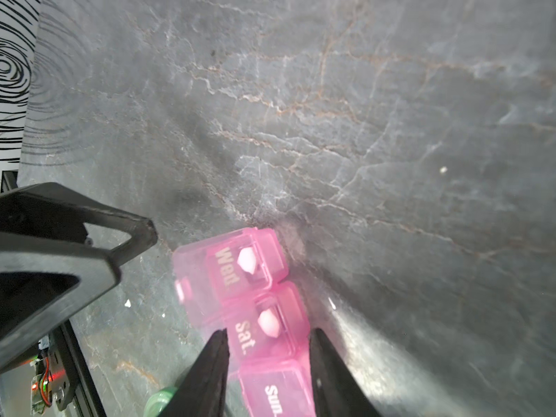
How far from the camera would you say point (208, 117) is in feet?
0.50

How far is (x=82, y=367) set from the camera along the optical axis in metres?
0.28

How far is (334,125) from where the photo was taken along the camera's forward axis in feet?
0.37

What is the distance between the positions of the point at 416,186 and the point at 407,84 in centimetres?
3.9

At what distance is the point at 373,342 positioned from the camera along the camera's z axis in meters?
0.11

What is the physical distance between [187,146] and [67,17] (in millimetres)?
262

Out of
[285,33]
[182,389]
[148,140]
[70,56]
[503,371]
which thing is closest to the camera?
[182,389]

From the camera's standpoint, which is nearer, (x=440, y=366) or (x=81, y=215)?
(x=440, y=366)

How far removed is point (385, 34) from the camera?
9.9 cm

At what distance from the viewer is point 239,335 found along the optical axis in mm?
108

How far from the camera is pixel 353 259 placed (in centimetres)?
11.0

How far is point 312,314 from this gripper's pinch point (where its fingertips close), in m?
0.03

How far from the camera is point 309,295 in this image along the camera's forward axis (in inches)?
4.78

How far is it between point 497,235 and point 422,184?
0.03m

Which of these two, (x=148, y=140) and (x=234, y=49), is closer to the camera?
(x=234, y=49)

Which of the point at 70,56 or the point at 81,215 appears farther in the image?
the point at 70,56

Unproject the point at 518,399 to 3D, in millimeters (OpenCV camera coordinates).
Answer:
(83, 61, 84)

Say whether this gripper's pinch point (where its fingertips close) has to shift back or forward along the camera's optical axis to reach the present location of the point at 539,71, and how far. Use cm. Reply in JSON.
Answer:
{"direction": "back", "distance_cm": 1.7}

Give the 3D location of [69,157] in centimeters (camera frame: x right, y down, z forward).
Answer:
(-25.2, -5.8, 27.0)

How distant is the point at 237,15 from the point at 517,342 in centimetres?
19.0

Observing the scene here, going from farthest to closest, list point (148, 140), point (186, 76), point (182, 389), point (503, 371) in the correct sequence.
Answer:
point (148, 140) → point (186, 76) → point (503, 371) → point (182, 389)

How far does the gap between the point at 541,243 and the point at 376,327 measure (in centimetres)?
6.3

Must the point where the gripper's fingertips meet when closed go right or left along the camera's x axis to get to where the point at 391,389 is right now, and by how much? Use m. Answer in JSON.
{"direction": "right", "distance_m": 0.053}

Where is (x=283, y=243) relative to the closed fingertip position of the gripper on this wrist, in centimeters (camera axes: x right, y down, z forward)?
(0.7, -3.3, 3.2)

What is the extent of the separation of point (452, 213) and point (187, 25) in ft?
0.62

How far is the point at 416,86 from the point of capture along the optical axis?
0.311ft

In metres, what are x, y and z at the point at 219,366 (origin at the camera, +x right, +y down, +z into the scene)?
(-0.020, 0.050, 0.078)
